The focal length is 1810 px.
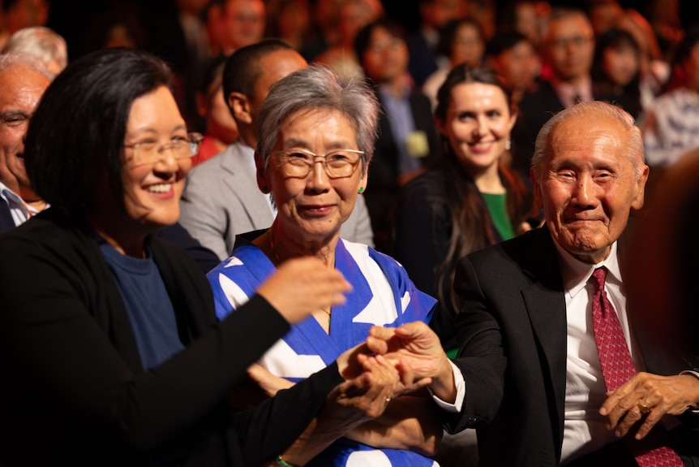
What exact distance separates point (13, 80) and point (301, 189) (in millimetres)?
1330

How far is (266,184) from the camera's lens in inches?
192

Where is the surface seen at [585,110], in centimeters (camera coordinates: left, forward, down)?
(-63, 486, -33)

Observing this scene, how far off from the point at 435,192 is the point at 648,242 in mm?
3648

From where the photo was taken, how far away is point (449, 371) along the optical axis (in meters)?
4.28

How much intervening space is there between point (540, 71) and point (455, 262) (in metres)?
8.26

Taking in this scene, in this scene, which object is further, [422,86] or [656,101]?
[422,86]

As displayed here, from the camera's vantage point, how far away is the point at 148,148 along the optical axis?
3416 millimetres

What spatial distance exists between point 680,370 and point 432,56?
447 inches

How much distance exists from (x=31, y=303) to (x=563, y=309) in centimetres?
202

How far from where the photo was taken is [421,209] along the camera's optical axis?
7082 mm

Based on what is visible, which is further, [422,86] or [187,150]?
[422,86]

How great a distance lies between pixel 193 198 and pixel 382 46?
562 cm

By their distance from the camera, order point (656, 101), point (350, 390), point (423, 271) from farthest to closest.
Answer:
point (656, 101), point (423, 271), point (350, 390)

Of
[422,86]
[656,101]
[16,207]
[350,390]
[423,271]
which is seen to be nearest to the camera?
[350,390]

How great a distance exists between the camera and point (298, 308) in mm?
3295

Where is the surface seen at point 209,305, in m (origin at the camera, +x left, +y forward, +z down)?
(0.30, 3.86, 0.15)

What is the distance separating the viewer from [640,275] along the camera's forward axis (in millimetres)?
4812

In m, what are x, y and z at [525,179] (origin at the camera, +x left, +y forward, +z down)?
(-0.81, 8.31, -0.25)

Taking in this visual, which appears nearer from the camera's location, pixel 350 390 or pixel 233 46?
pixel 350 390

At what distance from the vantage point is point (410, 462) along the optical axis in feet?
14.6

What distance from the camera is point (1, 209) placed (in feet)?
17.1

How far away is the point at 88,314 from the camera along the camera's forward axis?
10.5ft
